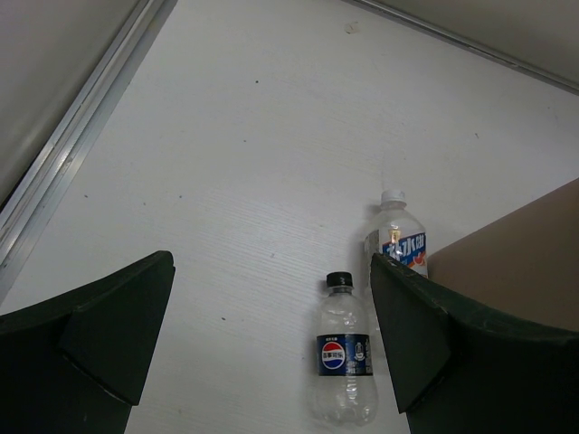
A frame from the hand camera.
quick check: pixel [479, 147] or the aluminium rail near [81, 136] closer to cam? If something is missing from the image, reply null.
Pretty sure it's the aluminium rail near [81, 136].

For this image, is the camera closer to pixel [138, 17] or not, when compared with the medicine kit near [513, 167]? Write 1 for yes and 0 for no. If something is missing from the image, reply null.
null

Length of the straight line joining pixel [147, 330] and pixel [246, 90]?
roughly 0.441 m

